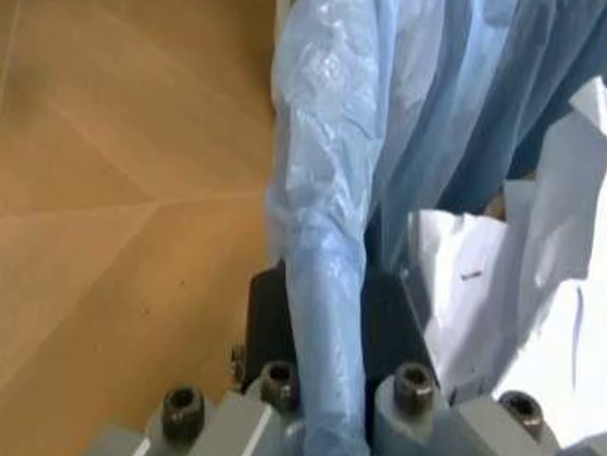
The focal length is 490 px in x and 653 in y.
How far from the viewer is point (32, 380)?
0.43 meters

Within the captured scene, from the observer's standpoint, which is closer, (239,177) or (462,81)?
(462,81)

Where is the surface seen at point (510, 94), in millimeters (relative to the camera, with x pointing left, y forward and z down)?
(-82, 197, -39)

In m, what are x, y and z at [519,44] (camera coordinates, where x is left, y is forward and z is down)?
(-0.082, 0.190, -0.052)

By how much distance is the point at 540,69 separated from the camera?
0.636 feet

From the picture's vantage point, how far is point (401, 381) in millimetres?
92

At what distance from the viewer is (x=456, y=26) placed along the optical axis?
172 mm

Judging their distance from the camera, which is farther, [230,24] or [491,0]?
[230,24]

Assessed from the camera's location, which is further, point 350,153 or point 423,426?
point 350,153

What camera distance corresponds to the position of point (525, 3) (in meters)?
0.18

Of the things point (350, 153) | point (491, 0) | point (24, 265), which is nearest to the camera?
point (350, 153)

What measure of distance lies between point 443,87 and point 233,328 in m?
0.34

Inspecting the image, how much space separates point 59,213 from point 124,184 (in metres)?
0.07

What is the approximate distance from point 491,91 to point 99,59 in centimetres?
57.6

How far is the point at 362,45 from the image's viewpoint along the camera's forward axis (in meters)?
0.13

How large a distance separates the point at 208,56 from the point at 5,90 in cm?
26.0

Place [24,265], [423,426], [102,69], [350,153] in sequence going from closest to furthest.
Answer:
[423,426], [350,153], [24,265], [102,69]

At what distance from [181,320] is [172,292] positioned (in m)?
0.03

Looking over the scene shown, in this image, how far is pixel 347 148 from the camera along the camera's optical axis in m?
0.12

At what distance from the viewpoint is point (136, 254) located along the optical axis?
1.652ft

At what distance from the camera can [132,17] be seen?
68.2cm

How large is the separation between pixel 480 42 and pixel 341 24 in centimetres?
7.7

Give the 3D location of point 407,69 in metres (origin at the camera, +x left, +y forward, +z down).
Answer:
(-0.033, 0.159, -0.038)
